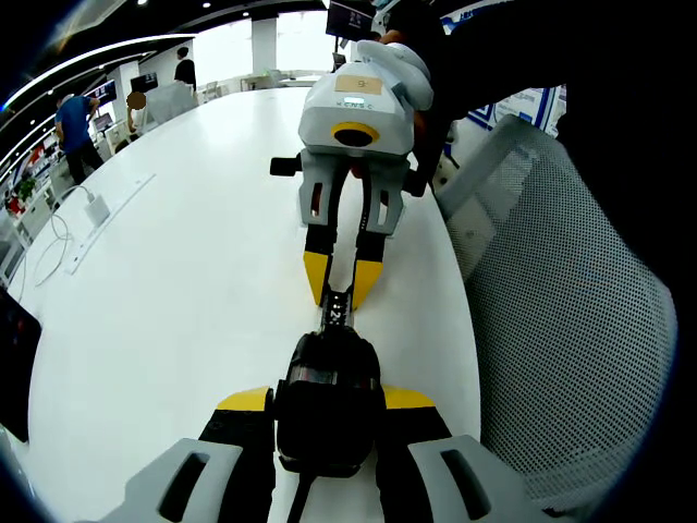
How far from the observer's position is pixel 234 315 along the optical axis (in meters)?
0.19

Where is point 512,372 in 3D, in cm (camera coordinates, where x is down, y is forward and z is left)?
(9.2, 15.9, -16.9)

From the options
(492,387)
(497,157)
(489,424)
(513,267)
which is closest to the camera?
(489,424)

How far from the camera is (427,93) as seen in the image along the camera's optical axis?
96 millimetres

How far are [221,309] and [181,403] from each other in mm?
95

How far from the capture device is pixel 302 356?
91 millimetres

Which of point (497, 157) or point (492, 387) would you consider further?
point (497, 157)

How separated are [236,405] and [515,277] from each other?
266mm

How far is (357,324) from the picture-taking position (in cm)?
19.9

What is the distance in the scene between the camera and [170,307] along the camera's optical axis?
0.622 ft

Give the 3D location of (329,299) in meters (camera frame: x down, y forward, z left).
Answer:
(0.020, 0.199, 0.005)

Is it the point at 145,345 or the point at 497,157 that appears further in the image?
the point at 497,157

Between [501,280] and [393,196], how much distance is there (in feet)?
0.54

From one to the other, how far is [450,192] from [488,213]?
8.5 centimetres

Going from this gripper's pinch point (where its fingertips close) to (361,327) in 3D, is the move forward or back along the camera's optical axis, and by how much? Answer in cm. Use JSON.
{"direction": "forward", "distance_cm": 8.1}

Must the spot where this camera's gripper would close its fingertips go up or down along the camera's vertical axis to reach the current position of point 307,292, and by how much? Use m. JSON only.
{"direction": "up", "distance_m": 0.043}

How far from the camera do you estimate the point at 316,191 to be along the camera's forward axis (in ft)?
0.57

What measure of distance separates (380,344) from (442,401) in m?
0.07

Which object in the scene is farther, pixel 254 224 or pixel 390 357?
pixel 254 224

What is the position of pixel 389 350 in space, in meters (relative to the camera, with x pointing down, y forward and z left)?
(0.063, 0.186, -0.045)

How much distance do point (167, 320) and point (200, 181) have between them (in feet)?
0.90

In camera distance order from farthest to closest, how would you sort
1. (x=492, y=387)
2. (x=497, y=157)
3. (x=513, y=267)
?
(x=497, y=157)
(x=513, y=267)
(x=492, y=387)

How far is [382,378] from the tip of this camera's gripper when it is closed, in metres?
0.07

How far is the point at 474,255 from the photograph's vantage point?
267 mm

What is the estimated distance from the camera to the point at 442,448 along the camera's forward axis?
2.09 inches

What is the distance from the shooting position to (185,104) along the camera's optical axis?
1.00m

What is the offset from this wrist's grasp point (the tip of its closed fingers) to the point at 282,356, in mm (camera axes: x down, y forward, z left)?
(6, 60, 46)
